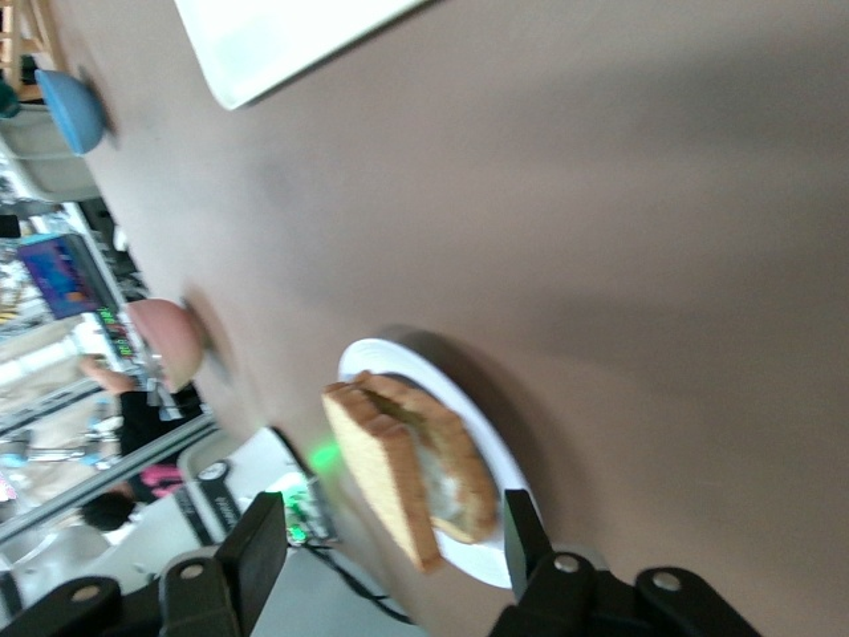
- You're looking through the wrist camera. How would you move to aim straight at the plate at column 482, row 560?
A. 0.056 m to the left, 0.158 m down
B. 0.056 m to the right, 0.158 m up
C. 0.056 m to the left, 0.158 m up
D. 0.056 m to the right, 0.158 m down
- D.
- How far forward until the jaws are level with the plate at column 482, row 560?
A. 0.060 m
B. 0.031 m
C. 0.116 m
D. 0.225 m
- D.
